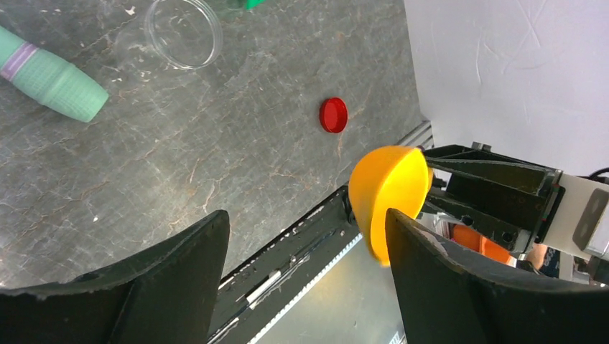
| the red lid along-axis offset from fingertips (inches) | 14 |
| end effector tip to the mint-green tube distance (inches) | 10 |
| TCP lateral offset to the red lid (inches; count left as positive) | -2 |
